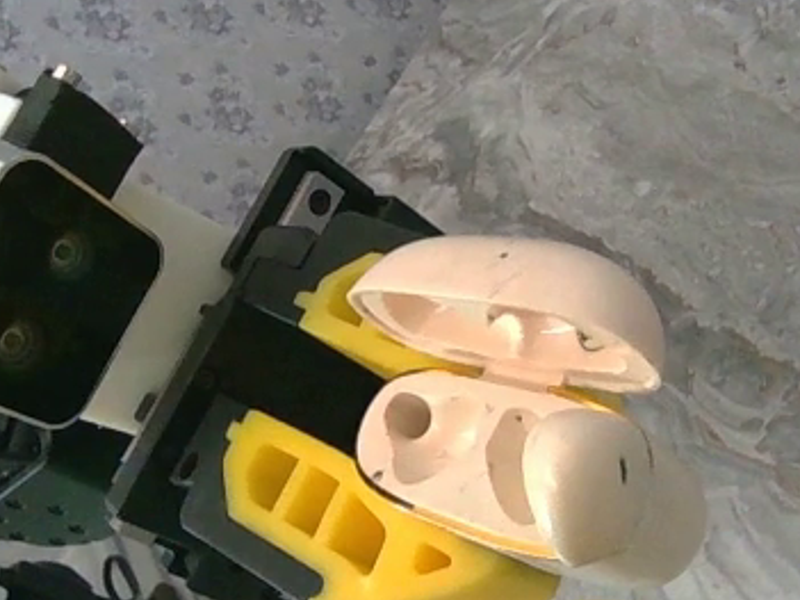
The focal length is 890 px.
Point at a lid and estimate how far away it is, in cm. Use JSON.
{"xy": [532, 311], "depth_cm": 11.7}
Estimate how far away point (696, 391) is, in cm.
38.9
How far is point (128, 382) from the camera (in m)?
0.183
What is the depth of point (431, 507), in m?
0.121
